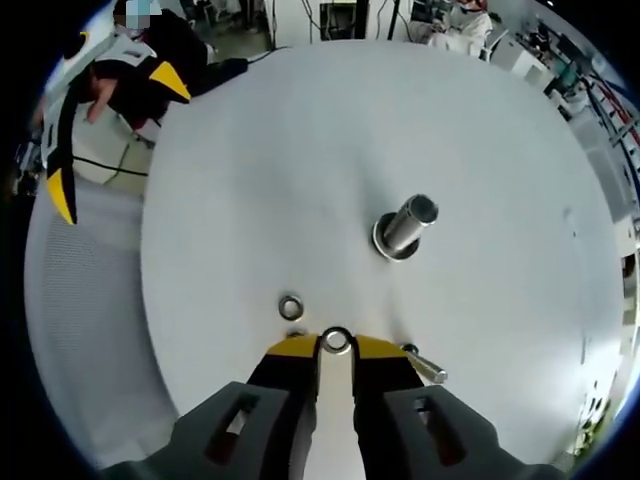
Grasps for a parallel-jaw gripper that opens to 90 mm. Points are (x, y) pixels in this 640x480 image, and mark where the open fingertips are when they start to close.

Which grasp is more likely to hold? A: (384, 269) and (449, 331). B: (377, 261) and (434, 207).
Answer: B

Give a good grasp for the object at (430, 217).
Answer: [[393, 186], [412, 277]]

